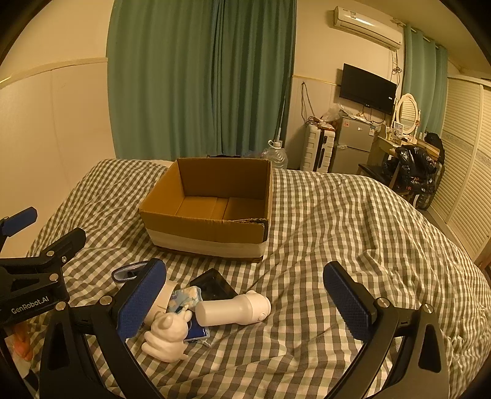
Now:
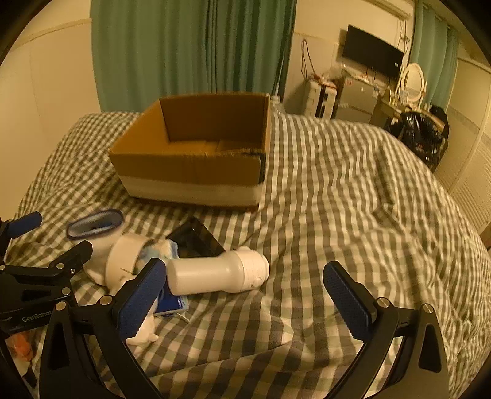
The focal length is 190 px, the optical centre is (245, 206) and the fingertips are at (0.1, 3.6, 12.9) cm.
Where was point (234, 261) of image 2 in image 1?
[244, 301]
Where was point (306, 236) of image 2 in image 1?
[299, 282]
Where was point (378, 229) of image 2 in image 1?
[359, 272]
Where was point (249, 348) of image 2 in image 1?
[255, 360]
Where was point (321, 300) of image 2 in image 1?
[307, 327]
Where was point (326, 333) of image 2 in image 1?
[308, 348]
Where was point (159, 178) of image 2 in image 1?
[182, 235]
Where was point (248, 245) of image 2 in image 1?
[255, 289]
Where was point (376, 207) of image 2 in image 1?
[361, 252]
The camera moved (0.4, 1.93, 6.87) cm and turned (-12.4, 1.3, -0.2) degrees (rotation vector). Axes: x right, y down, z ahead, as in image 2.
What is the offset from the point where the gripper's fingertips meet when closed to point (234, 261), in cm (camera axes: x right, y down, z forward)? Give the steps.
Same point in image 1: (244, 301)
Lens distortion: small
With the camera's turn undone = (244, 301) rotated by (12.4, -1.3, 0.2) degrees = (240, 254)
Parallax in y = 254 - 261 = -7 px, too small to triangulate
Estimated depth: about 17.4 cm
Right of the camera: about -1.1 cm
Down from the camera: about 5.2 cm
Offset = (right, down, depth) - fingertips = (-1.1, 5.2, 17.4) - (0.1, 3.6, 12.9) = (-1.2, 1.6, 4.5) cm
Is that point where the fingertips would close? no
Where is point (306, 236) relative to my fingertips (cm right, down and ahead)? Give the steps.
Same point in image 1: (299, 282)
Lens distortion: too large to triangulate
Estimated depth: about 21.2 cm
Right of the camera: about 7.1 cm
Down from the camera: about 3.6 cm
Offset = (right, down, depth) - fingertips = (7.1, 3.6, 21.2) - (0.1, 3.6, 12.9) = (7.0, 0.0, 8.3) cm
Is that point where the fingertips would close? no
